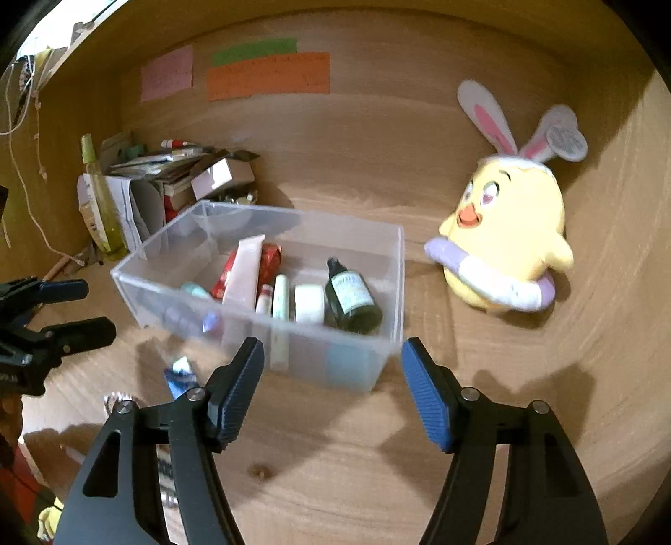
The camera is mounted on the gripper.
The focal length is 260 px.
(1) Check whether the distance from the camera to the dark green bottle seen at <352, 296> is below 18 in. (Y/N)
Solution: Y
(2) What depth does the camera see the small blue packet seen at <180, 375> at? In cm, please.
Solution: 18.7 cm, roughly.
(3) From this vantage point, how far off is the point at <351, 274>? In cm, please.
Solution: Approximately 24.4 cm.
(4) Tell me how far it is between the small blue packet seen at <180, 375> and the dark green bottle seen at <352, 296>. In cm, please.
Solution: Around 16.8 cm.
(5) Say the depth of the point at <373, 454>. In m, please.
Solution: The point at <373, 454> sits about 0.155 m away.
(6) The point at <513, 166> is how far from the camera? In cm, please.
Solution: Roughly 19.4 cm from the viewpoint.
